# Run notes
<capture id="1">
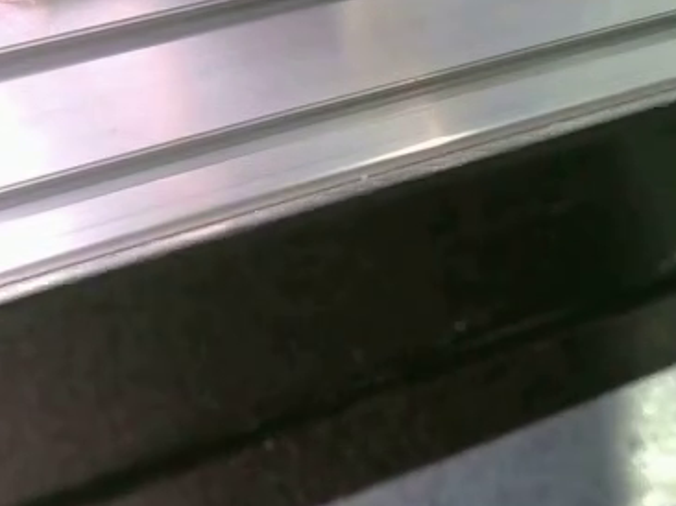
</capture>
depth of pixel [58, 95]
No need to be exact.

0.21 m

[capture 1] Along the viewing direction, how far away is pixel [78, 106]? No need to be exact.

0.21 m

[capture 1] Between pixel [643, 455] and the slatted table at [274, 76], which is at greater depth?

The slatted table at [274, 76]

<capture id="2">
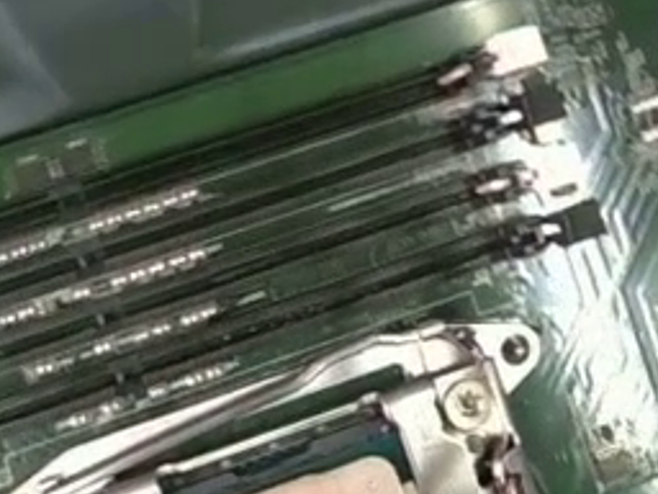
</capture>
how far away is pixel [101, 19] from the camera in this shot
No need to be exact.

0.13 m

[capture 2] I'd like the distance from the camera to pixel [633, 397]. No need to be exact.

0.19 m

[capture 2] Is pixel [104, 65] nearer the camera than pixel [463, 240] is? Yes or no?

Yes

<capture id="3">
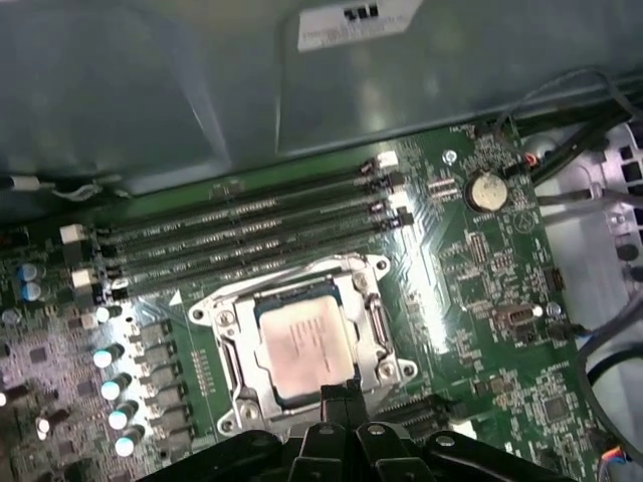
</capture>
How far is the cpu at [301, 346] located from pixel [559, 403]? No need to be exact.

0.15 m

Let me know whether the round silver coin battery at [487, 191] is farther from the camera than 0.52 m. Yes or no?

No

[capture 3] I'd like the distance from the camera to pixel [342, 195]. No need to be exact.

0.20 m

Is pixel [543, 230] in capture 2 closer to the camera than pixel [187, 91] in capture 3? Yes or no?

No

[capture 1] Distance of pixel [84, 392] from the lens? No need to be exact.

0.03 m

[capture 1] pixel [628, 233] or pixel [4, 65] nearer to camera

Pixel [628, 233]

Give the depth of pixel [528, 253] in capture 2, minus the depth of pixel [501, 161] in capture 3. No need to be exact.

-0.04 m

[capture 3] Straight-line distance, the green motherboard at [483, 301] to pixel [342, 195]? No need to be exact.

0.09 m

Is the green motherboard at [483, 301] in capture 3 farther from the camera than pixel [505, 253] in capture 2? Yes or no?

Yes

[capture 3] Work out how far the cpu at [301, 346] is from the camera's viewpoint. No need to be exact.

0.19 m

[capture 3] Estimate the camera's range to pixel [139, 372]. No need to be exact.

0.19 m

